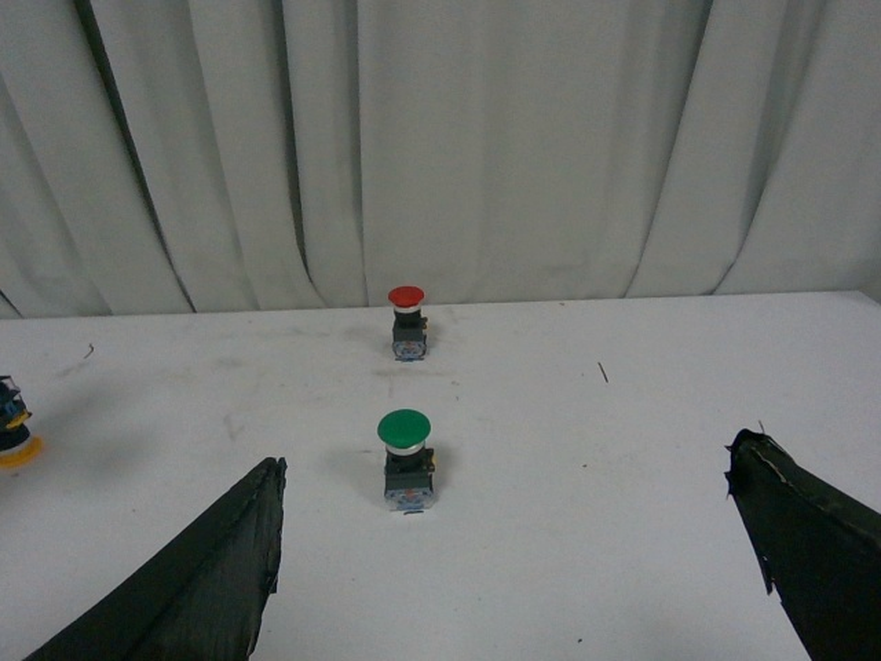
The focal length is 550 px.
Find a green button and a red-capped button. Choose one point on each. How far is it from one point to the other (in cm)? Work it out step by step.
Green button: pixel (405, 427), depth ≈ 39.3 cm
Red-capped button: pixel (405, 296), depth ≈ 57.5 cm
Offset in the image plane ≈ 10.8 cm
Depth offset = 57.5 − 39.3 = 18.2 cm
Total distance = √(offset in the image plane² + depth offset²) = √(10.8² + 18.2²) = 21.2 cm
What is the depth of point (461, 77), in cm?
54.1
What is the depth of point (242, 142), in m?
0.568
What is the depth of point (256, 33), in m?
0.515
